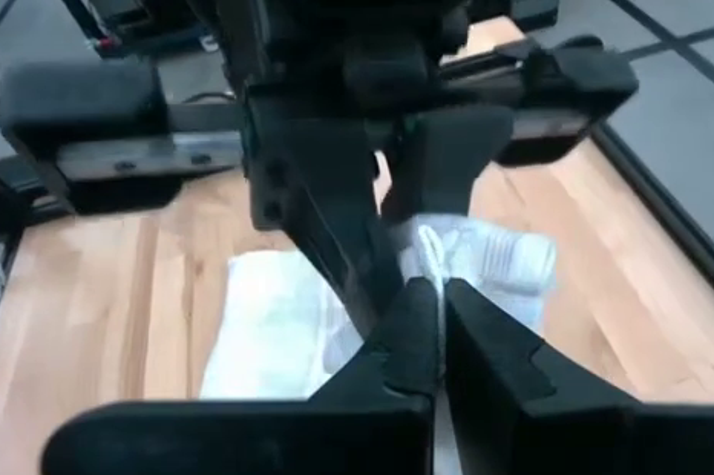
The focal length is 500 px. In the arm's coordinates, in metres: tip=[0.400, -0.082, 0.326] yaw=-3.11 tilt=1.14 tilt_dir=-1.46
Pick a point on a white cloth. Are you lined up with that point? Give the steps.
White cloth: pixel (290, 339)
Where the gripper would land, going straight down: below the image
Error right in the image ≈ -0.172 m
Error up in the image ≈ 0.184 m
Image right, in the arm's axes = (cos(yaw), sin(yaw)) = (cos(-3.11), sin(-3.11)) = (-1.000, -0.032)
Image up, in the arm's axes = (-sin(yaw), cos(yaw)) = (0.032, -1.000)
Move = error right × image right + error up × image up = -0.172 × (-1.000, -0.032) + 0.184 × (0.032, -1.000) = (0.178, -0.178) m
Goal = tip + move = (0.400, -0.082) + (0.178, -0.178) = (0.578, -0.260) m
Length of the move = √(0.178² + (-0.178)²) = 0.252 m
Lined up (within 0.02 m)? 0.252 ≥ 0.02, so no
